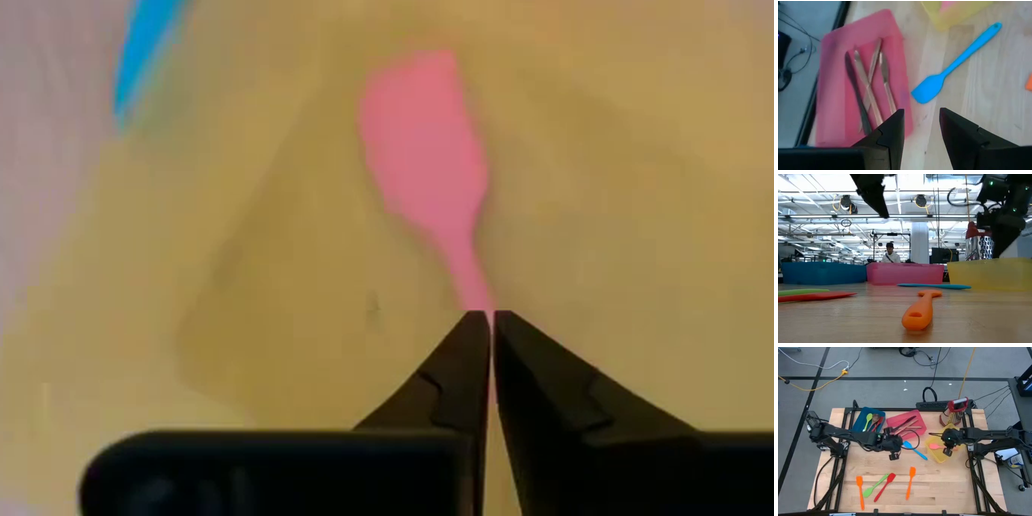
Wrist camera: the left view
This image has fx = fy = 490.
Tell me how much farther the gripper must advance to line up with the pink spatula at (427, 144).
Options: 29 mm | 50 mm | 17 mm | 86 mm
86 mm
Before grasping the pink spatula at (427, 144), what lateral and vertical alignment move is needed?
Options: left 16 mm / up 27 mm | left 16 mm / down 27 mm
left 16 mm / up 27 mm
